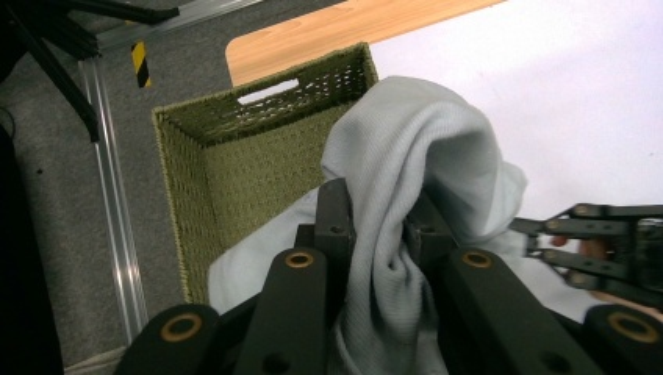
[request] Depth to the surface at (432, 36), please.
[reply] 49.0 cm
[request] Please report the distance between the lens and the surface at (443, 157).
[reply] 10.6 cm
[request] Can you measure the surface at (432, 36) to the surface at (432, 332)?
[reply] 49.6 cm
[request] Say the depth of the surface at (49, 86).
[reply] 125.6 cm
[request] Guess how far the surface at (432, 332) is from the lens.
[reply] 8.1 cm
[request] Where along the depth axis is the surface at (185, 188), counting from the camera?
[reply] 40.4 cm
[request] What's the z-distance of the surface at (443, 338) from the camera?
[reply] 7.6 cm
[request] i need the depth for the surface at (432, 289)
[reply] 8.2 cm
